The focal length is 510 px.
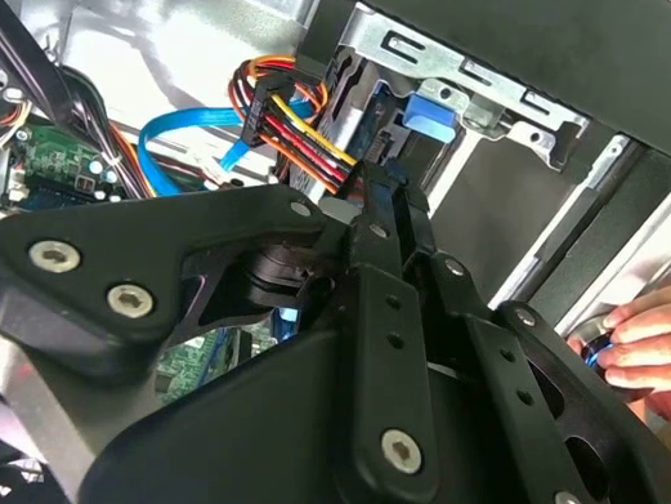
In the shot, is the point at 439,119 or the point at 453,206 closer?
the point at 439,119

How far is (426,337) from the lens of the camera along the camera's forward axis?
11.2 centimetres

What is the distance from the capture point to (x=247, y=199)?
104 millimetres

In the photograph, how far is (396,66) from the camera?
142 mm

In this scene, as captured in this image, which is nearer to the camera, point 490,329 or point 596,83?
point 490,329

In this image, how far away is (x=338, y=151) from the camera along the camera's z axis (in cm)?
15.4

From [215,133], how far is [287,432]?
266 millimetres

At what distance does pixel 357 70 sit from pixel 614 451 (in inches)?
6.22

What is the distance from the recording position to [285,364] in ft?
0.26

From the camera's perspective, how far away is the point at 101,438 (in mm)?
64

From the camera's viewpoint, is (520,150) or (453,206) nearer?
(520,150)

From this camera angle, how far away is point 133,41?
0.29m

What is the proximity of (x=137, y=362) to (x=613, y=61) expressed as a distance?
14.5 centimetres

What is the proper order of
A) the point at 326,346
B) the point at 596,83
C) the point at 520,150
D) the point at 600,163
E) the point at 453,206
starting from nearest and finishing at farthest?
1. the point at 326,346
2. the point at 596,83
3. the point at 600,163
4. the point at 520,150
5. the point at 453,206

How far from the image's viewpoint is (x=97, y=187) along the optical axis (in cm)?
31.5

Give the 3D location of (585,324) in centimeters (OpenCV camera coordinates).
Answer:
(21.8, 6.3, 44.1)

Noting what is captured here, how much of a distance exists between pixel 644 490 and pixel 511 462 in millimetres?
28

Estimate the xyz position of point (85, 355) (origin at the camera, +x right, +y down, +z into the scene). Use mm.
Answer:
(-32, 13, 66)

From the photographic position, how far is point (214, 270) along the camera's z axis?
3.75 inches

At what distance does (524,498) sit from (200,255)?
0.06 m

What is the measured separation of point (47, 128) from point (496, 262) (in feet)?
0.87

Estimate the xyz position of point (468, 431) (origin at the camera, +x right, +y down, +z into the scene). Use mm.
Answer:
(21, 28, 81)

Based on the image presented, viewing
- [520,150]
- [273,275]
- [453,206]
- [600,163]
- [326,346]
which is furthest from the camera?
[453,206]
